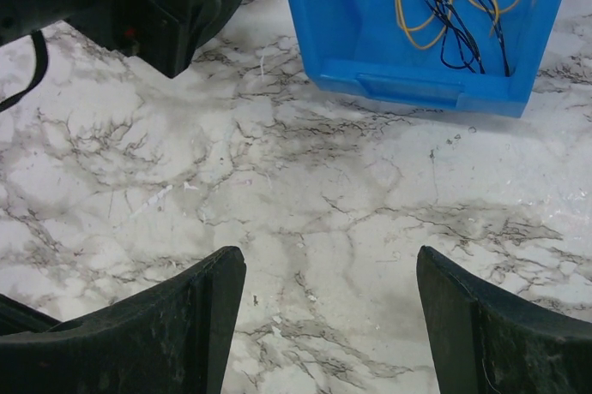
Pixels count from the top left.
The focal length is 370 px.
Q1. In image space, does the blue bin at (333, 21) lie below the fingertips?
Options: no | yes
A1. no

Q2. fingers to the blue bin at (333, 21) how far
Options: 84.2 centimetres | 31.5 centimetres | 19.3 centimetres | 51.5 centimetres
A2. 19.3 centimetres

